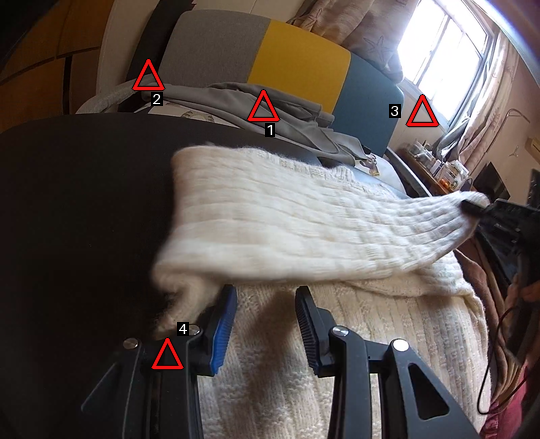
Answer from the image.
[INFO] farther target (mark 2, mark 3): mark 3
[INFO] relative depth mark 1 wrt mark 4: 53.7 cm
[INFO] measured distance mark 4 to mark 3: 171.9 cm
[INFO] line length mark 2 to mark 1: 52.6 cm
